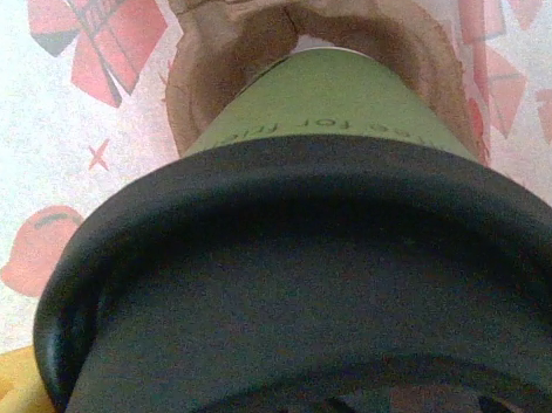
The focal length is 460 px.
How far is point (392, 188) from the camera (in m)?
0.054
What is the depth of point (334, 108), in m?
0.081
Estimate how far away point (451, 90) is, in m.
0.155
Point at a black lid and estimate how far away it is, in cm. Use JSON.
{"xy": [261, 276], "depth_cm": 5.3}
